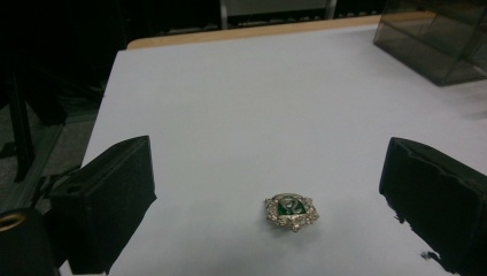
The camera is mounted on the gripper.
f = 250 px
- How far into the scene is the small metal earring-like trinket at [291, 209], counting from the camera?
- 0.168 m
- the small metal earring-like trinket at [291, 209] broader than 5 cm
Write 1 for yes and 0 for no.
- 0
